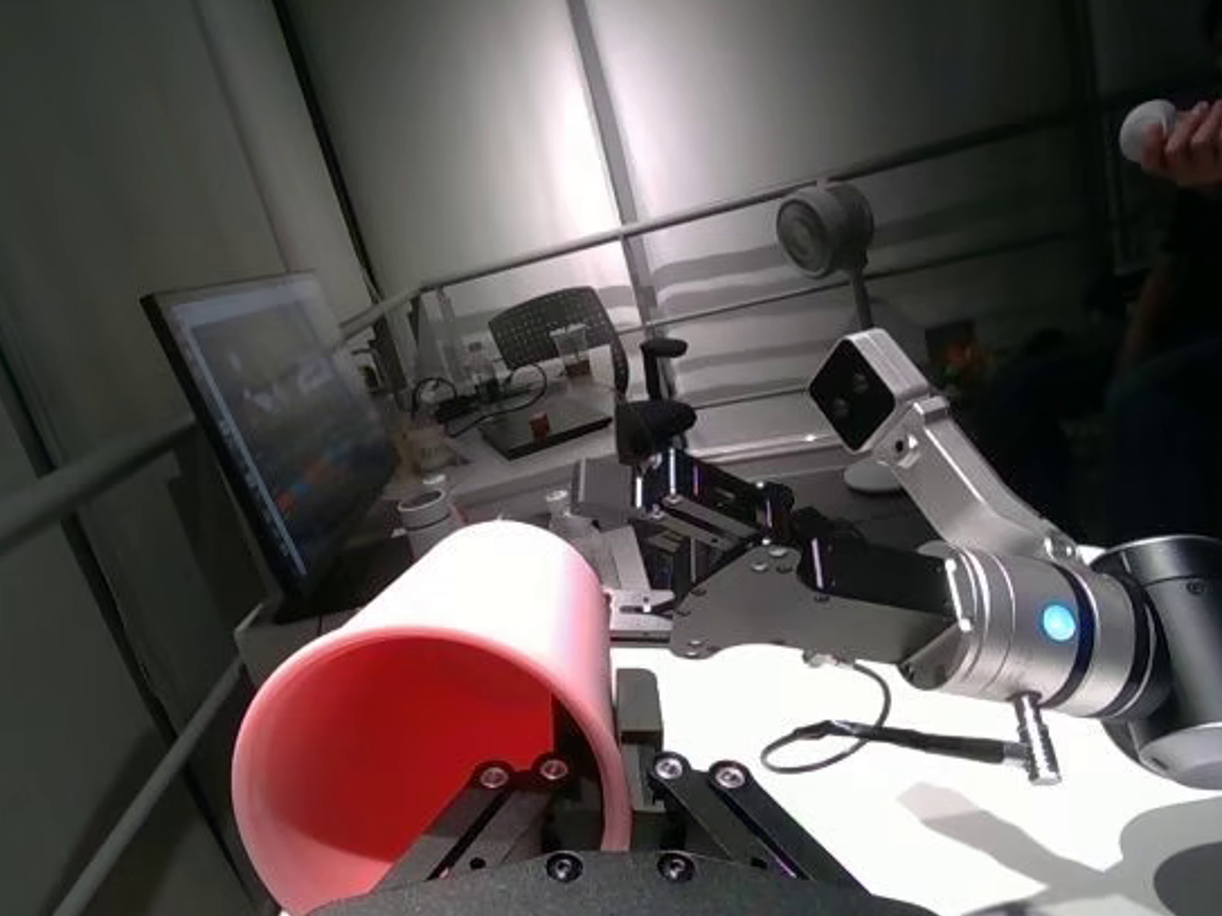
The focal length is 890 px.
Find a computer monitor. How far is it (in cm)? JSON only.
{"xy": [262, 363], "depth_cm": 112.1}
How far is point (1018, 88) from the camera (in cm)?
279.5
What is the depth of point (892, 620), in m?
0.322
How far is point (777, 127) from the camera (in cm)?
293.3
